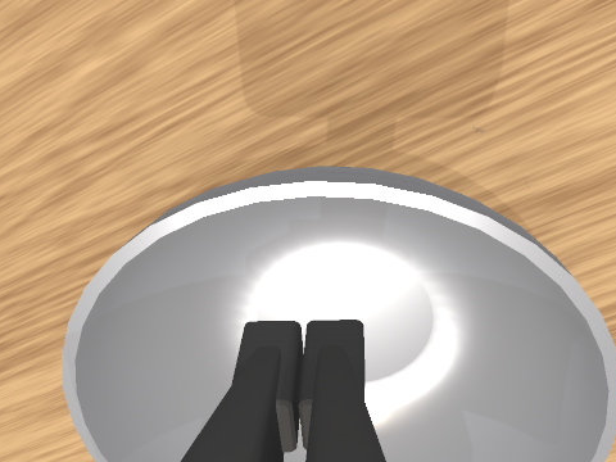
Question: Which object has the greater depth, pixel (x=308, y=180) or the bowl at (x=395, y=270)? Tell me briefly.
Answer: The bowl at (x=395, y=270) is the more distant one.

Question: Which one is farther, camera-wise: pixel (x=469, y=35) or pixel (x=98, y=453)? Tell me briefly.
Answer: Pixel (x=98, y=453), it's more distant.

Question: Can you tell how far pixel (x=606, y=404) is from the camera? In millimeters, please. No need to be exact. Tell me briefly.
Answer: It's 137 mm away.

Question: The bowl at (x=395, y=270) and pixel (x=87, y=18): distance? In millimeters, please. No need to be exact. Tell me briefly.
Answer: About 94 mm.

